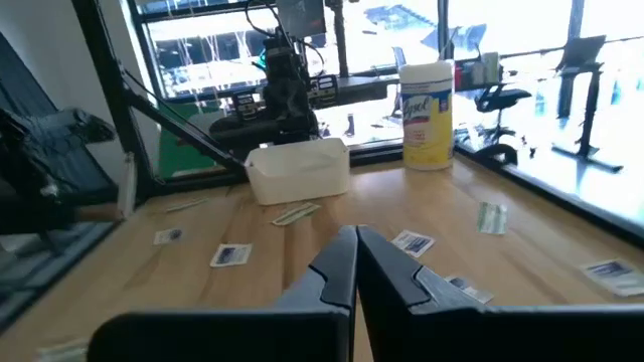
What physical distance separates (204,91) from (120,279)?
300.8 centimetres

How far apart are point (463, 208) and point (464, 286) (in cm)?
19.1

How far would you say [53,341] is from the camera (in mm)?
352

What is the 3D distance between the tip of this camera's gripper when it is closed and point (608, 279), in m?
0.371

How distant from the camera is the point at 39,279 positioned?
451mm

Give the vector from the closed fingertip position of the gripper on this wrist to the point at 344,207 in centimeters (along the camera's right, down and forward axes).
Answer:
(1.7, 2.6, 46.2)

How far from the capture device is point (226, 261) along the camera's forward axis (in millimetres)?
452

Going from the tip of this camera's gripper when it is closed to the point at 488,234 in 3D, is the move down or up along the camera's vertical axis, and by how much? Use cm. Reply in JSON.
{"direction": "down", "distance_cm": 5.3}

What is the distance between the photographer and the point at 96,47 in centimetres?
61.3

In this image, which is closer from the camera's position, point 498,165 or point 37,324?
point 37,324

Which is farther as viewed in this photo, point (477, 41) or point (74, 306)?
point (477, 41)

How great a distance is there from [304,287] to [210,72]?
3.387m

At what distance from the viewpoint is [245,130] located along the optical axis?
40.98 inches

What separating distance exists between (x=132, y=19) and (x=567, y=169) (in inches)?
157.80

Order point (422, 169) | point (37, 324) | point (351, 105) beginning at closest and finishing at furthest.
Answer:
point (37, 324) < point (422, 169) < point (351, 105)

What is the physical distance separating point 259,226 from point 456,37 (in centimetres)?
369.0

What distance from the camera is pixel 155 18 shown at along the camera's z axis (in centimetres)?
284.1

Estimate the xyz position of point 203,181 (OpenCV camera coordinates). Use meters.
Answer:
(-0.289, -0.002, 0.748)

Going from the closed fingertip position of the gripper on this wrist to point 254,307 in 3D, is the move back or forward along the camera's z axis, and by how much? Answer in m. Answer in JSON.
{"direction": "forward", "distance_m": 0.253}

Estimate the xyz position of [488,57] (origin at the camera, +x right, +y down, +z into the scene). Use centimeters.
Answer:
(114.5, -89.5, 231.8)

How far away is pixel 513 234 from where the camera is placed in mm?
432

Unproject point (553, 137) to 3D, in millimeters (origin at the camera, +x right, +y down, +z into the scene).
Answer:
(2509, -504, 3596)

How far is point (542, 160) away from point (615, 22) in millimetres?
1762

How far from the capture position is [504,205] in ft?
1.666

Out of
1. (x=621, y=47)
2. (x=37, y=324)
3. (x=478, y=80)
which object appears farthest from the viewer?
(x=621, y=47)

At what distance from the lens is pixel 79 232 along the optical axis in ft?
1.937
